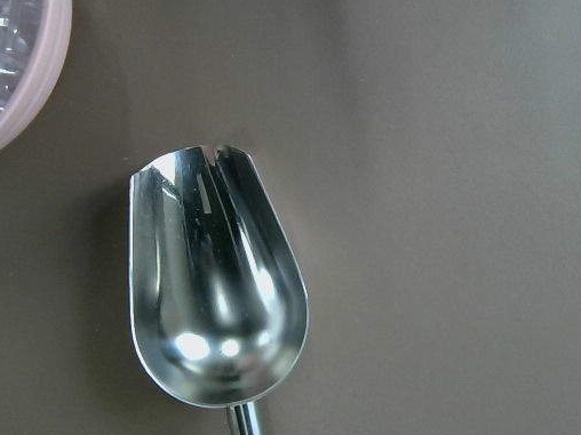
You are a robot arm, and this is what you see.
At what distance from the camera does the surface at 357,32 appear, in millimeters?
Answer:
324 mm.
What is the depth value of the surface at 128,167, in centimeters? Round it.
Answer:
33 cm.
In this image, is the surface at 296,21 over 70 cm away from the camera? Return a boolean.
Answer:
False
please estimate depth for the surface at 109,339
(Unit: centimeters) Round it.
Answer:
33 cm.
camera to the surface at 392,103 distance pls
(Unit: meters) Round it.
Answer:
0.33 m.
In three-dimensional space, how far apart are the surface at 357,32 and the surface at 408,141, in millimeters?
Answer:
74 mm.
